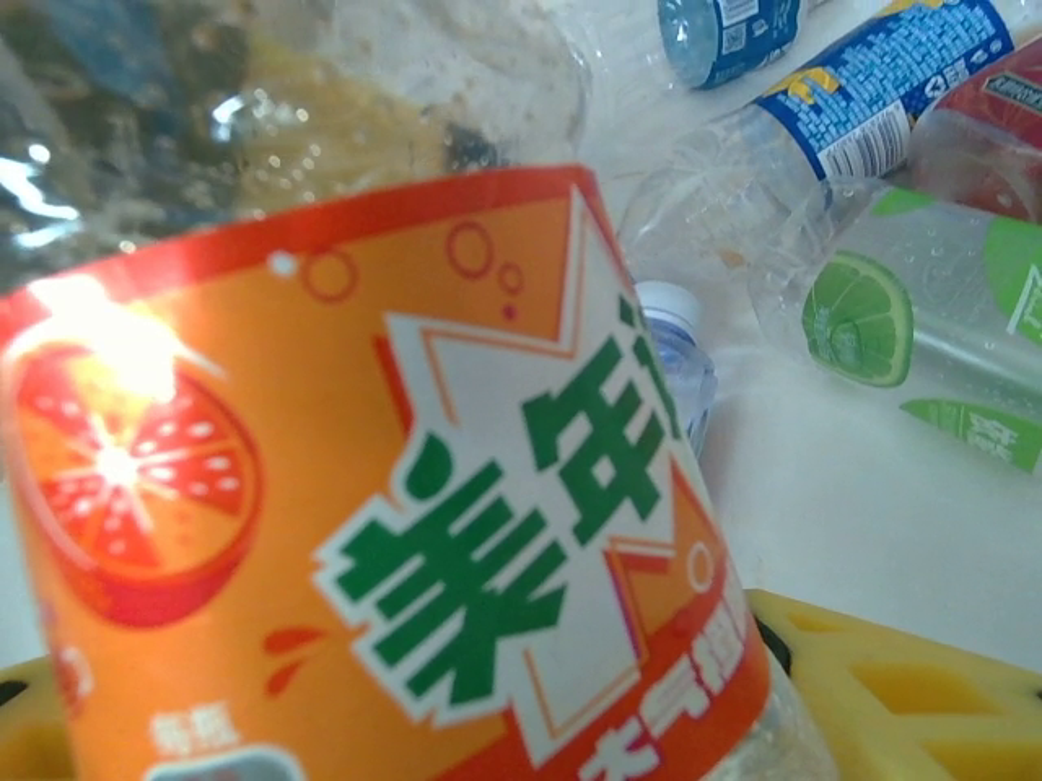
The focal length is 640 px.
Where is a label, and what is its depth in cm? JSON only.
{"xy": [409, 521], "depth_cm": 4.5}
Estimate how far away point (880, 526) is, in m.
0.21
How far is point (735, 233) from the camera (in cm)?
25.6
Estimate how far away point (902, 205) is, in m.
0.20
